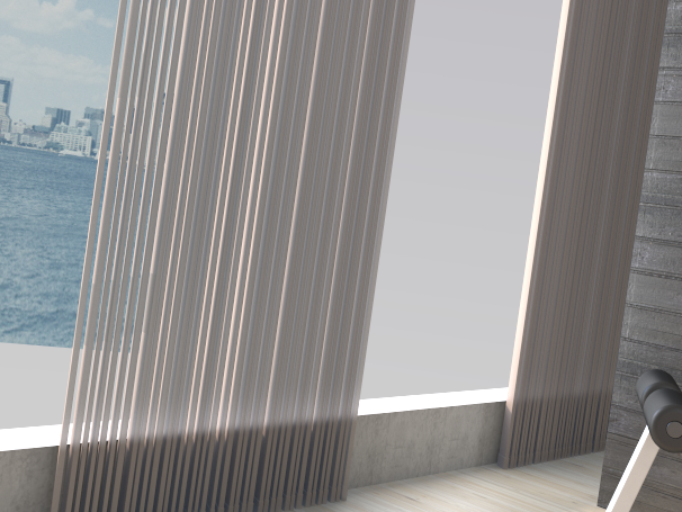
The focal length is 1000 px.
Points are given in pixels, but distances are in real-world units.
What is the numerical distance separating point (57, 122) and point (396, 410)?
29.1 metres

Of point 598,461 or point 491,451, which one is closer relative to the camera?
point 491,451

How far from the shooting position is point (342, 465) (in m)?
3.37

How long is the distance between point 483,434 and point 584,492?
45cm

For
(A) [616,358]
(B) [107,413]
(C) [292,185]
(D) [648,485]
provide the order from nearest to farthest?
(B) [107,413]
(C) [292,185]
(D) [648,485]
(A) [616,358]

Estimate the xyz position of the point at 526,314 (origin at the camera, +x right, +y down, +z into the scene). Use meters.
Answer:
(0.75, 0.24, 4.04)

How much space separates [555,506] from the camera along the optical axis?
364 centimetres

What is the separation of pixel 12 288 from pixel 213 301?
97.8ft

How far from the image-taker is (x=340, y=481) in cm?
337

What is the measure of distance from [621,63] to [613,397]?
1.53 metres

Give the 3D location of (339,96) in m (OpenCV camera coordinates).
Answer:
(0.00, -0.51, 3.14)

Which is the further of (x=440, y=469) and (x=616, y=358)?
(x=616, y=358)

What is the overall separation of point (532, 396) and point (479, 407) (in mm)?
288

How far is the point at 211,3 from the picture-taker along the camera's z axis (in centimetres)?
272

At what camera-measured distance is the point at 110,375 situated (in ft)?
8.77

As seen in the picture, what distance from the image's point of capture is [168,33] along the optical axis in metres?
2.64

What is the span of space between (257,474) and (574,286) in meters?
1.77

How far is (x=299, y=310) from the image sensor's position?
312 centimetres

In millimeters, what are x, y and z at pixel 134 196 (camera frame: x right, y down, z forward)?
(-541, -157, 2644)

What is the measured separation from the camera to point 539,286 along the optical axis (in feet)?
13.4

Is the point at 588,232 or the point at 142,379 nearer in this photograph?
the point at 142,379

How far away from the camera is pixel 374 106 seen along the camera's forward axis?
3232 mm

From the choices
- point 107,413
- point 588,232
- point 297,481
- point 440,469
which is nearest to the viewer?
point 107,413
